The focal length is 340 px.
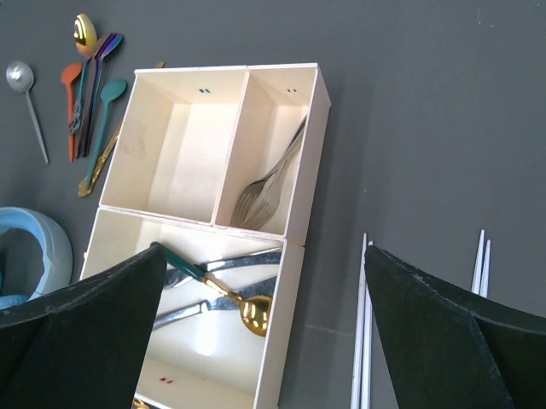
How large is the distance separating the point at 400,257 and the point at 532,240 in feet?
0.364

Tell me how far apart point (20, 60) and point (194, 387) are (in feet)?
2.143

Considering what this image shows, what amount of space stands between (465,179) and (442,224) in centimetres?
4.9

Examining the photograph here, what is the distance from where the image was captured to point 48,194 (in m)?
0.507

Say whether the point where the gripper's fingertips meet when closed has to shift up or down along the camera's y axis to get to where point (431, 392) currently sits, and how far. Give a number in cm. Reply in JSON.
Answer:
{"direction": "down", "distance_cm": 3.0}

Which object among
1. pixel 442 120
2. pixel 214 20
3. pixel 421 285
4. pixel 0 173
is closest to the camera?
pixel 421 285

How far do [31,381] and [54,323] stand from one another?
0.037 feet

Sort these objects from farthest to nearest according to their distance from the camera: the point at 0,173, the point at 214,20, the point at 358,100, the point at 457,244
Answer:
1. the point at 0,173
2. the point at 214,20
3. the point at 358,100
4. the point at 457,244

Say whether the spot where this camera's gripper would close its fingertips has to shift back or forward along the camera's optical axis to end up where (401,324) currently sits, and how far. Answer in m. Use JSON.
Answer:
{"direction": "back", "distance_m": 0.040}

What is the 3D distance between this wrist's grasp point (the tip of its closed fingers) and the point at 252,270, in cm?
22.2

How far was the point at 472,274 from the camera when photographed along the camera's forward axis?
0.299 metres

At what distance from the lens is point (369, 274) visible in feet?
0.471

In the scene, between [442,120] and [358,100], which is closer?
[442,120]

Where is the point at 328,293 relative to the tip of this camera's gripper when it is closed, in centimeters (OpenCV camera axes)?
(5.9, 6.7, 18.9)

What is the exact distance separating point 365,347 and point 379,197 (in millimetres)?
147

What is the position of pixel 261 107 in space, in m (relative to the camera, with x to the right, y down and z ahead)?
(-0.013, -0.111, 0.372)

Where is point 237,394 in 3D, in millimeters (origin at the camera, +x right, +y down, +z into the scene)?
(-35, 187, 332)

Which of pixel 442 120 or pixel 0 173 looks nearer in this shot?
pixel 442 120

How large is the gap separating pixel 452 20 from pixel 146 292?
40.6 centimetres

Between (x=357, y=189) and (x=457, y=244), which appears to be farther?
(x=357, y=189)

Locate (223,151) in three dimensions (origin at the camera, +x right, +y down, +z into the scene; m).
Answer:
(-0.060, -0.069, 0.411)

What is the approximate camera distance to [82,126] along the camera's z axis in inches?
19.87

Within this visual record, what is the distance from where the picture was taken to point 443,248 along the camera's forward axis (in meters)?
0.312

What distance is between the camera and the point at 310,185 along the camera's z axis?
34.7 centimetres

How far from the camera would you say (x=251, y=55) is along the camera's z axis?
434 mm

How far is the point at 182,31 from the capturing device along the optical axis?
1.592 ft

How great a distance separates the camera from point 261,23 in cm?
43.9
